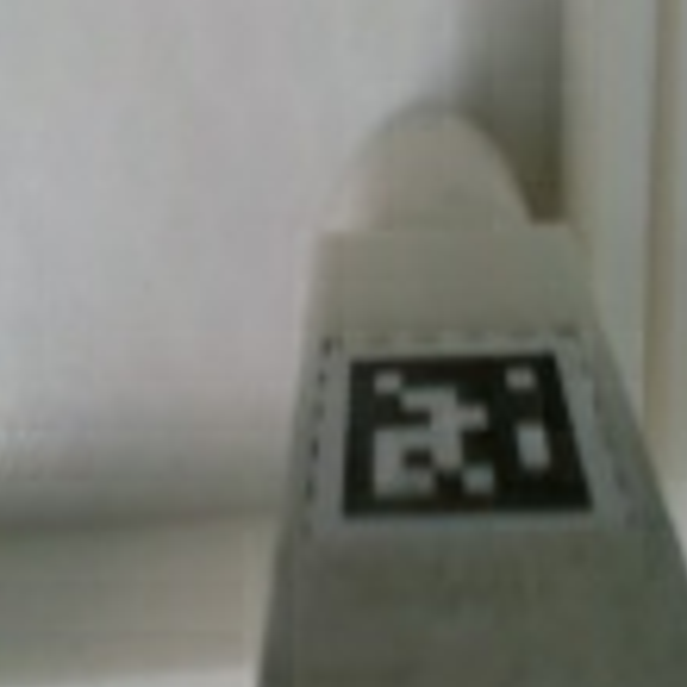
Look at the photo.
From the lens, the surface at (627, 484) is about 8 centimetres away.
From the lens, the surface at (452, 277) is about 10 centimetres away.
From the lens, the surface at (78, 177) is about 14 centimetres away.
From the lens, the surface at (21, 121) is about 14 centimetres away.
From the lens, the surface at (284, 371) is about 15 centimetres away.
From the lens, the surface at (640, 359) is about 12 centimetres away.
